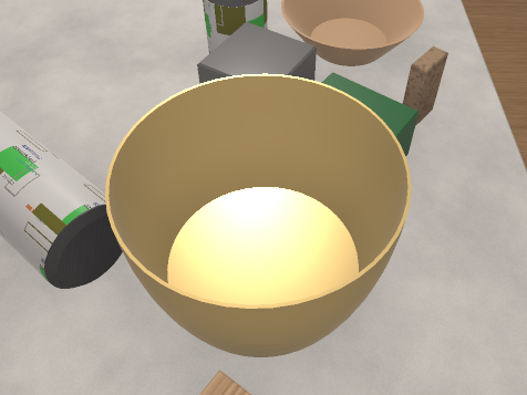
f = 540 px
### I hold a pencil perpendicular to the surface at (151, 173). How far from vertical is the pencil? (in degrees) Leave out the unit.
82

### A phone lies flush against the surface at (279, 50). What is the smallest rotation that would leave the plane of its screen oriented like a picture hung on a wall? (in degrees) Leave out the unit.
90

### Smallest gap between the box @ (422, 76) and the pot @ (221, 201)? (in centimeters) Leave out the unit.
8

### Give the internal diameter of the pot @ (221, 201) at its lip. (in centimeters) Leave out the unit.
14

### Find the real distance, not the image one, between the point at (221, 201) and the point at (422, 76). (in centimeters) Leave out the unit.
16

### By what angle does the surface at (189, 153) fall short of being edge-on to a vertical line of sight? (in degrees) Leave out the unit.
10

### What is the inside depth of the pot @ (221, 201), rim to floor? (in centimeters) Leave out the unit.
8

